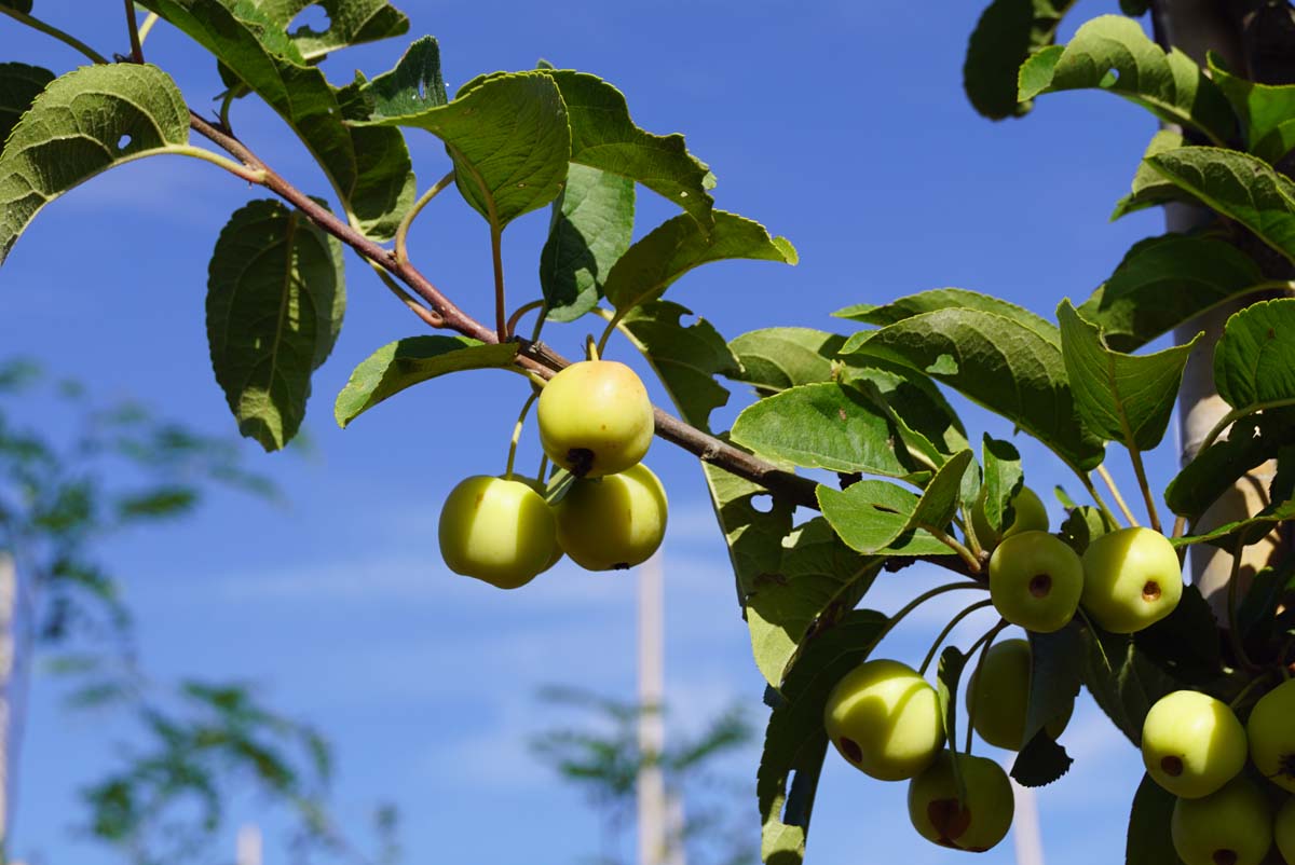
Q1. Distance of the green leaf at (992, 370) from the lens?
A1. 22.2 inches

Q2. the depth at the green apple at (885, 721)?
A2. 22.2 inches

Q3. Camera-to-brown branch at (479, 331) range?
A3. 21.7 inches

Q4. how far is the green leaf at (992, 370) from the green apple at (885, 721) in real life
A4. 4.1 inches

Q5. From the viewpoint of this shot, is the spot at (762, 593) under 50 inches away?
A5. yep

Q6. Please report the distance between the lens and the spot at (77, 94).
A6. 20.7 inches

